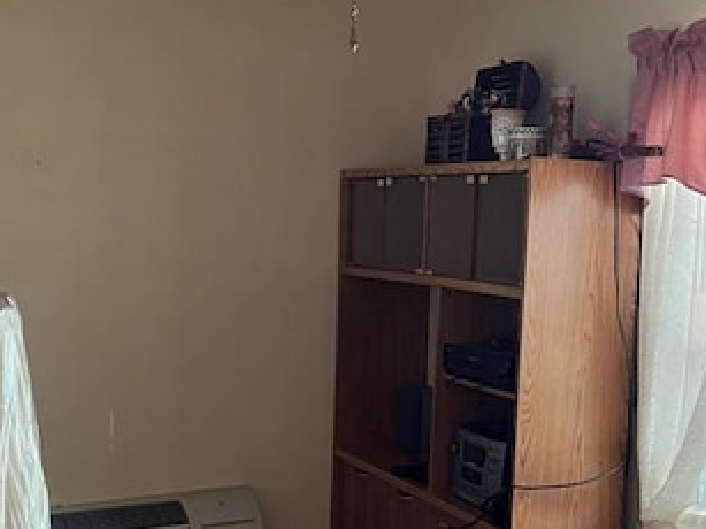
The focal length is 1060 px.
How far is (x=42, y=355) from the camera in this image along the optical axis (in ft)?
10.9

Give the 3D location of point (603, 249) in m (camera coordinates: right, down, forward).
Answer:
(0.67, -0.04, 2.83)

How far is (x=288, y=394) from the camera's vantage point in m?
3.71

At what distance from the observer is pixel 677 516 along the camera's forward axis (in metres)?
2.65

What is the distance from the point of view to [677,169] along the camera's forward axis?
8.60 ft

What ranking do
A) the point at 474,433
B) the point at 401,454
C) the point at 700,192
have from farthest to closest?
the point at 401,454, the point at 474,433, the point at 700,192

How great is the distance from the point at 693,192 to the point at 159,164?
1.69 metres

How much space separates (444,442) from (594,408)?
20.0 inches

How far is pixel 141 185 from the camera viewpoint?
3446 mm

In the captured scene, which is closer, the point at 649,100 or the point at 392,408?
the point at 649,100

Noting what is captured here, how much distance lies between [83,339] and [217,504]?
71 centimetres

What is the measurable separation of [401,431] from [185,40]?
4.87 ft

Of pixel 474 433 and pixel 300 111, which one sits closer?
pixel 474 433

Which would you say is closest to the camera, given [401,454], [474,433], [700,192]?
[700,192]

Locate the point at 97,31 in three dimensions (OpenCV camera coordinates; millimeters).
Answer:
(-789, -719, 3368)

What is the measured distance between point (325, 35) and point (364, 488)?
1559 mm

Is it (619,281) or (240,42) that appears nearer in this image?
(619,281)

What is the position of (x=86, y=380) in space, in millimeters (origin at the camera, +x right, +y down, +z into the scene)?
(-848, 372, 3386)

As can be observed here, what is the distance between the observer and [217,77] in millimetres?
3547

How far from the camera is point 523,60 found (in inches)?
134

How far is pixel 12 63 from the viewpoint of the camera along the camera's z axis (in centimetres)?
327

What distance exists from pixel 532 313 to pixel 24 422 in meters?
1.46

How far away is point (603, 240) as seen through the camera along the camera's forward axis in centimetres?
282
